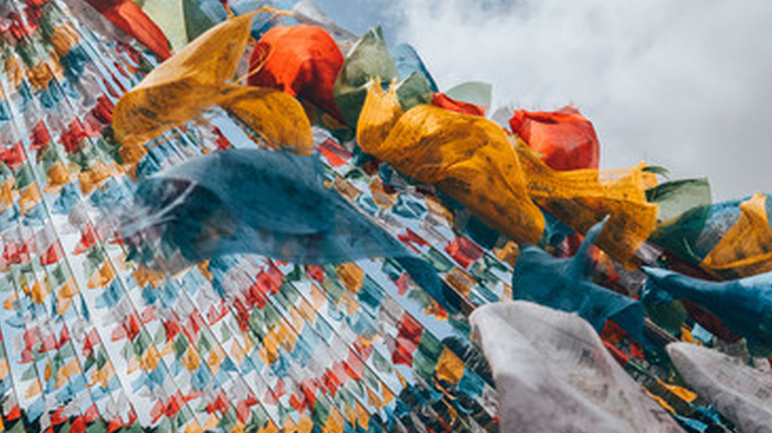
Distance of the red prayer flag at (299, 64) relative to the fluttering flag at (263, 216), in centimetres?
44.8
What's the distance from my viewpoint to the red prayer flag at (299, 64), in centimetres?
140.9
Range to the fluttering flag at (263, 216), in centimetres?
107.9
